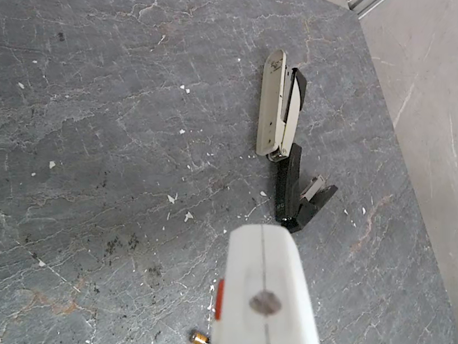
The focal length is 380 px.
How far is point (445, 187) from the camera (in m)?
0.740
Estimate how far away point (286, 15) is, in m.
0.620
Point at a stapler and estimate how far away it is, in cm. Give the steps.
Position in the image: (299, 205)
Endpoints: (265, 62), (310, 219)
Span in the image = sqrt((310 - 265)**2 + (219 - 62)**2) = 163 px
Actual span ~ 21.8 cm
Distance = focal length * actual span / span in the image = 380 * 21.8 / 163 = 50.8 cm
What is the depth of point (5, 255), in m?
0.283
